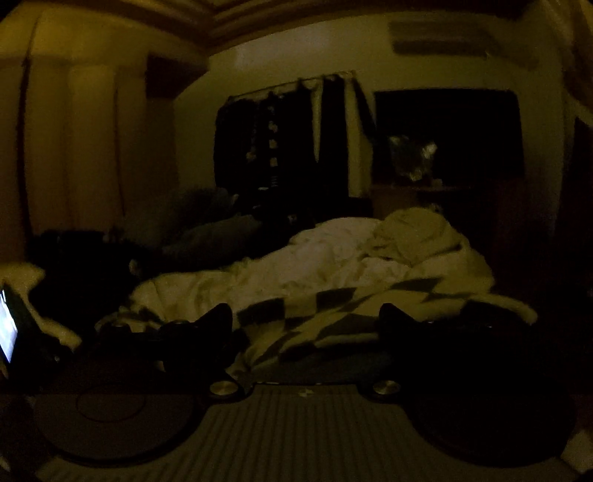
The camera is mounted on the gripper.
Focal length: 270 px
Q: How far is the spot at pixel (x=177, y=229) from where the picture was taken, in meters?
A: 0.74 meters
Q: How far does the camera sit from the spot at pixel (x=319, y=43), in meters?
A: 1.85 meters
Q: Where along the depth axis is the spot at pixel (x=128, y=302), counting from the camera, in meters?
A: 0.46 meters
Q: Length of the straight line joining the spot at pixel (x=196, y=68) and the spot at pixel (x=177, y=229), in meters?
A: 2.34 meters
